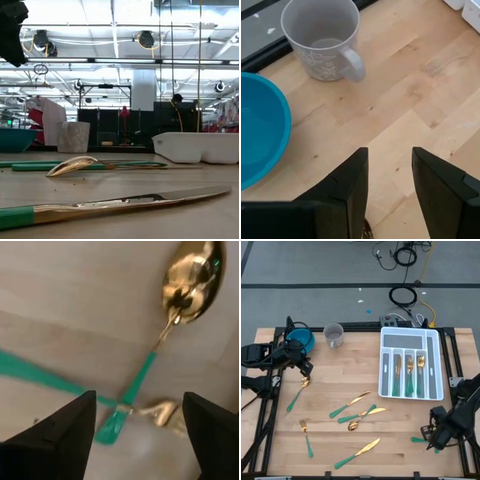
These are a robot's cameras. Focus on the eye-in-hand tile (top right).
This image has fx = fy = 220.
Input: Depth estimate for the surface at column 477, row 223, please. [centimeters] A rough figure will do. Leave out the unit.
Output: 5
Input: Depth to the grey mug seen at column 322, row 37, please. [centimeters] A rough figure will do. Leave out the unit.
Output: 37
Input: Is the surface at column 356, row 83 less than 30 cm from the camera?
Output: No
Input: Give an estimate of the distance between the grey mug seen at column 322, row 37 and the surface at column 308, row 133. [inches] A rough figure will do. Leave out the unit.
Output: 7
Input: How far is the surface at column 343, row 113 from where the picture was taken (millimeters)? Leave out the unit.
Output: 337
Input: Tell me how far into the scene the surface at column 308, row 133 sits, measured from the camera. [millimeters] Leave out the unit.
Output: 326
